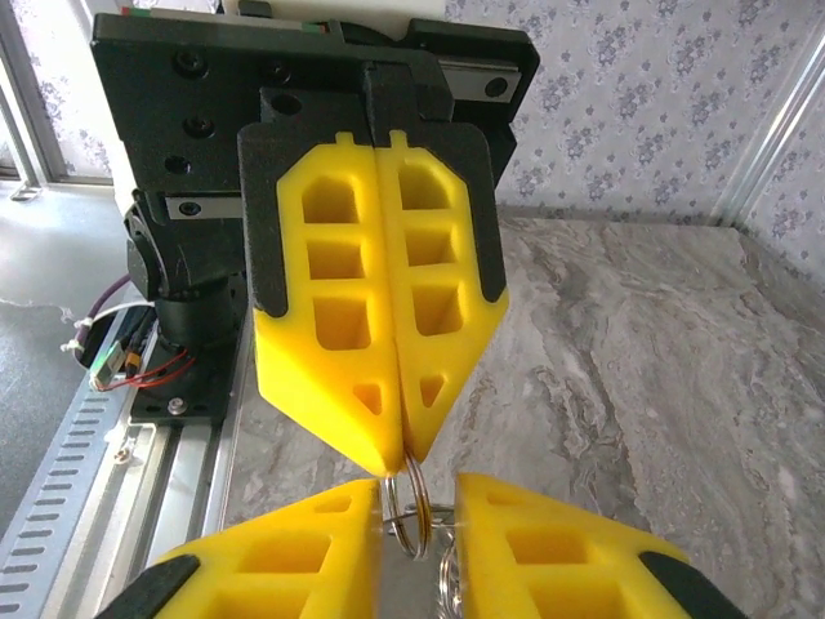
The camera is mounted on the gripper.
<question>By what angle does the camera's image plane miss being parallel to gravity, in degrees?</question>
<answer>39</answer>
